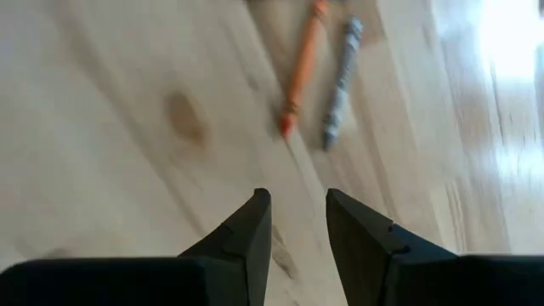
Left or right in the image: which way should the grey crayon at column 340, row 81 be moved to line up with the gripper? Left.
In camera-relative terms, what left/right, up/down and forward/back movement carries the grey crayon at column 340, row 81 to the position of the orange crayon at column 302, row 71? Left: 1.1 inches; up: 0.1 inches; back: 0.4 inches.
